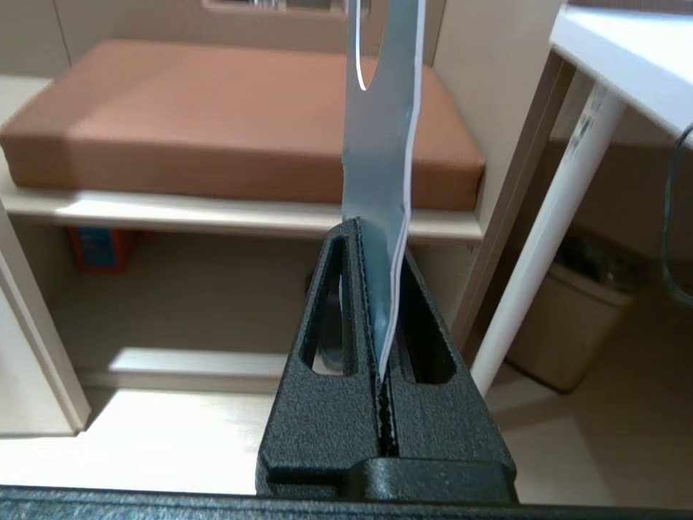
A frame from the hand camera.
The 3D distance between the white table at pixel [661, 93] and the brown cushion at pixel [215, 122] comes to 53.8cm.
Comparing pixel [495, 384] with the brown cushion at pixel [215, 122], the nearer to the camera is the brown cushion at pixel [215, 122].
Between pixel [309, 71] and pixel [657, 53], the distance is 63.4cm.
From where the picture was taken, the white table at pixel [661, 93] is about 35.6cm away.
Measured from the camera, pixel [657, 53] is 37.9cm away.
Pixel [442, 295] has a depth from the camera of 85.0cm.
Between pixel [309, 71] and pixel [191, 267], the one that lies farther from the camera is pixel [191, 267].
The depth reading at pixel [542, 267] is 62.5cm.
